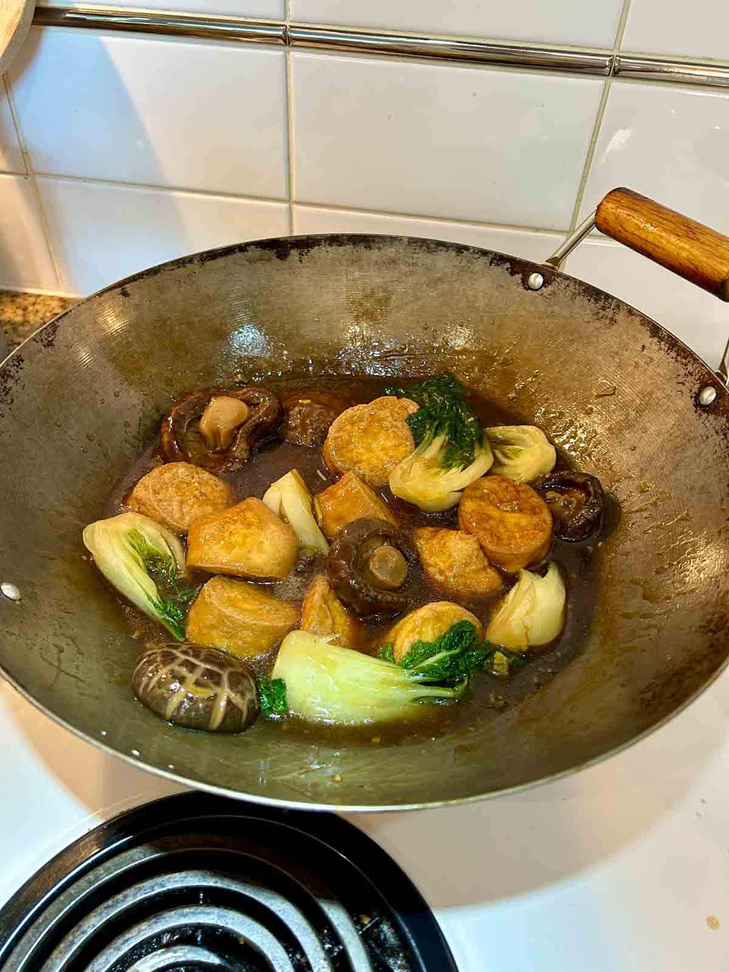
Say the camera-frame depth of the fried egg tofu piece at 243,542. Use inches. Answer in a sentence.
It's roughly 20 inches from the lens.
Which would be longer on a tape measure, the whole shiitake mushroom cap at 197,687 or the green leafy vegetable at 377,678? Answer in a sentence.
The green leafy vegetable is bigger in reality.
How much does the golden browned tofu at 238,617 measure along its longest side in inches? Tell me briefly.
Somewhere around 2 inches.
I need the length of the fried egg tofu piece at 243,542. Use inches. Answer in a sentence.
It measures roughly 2 inches.
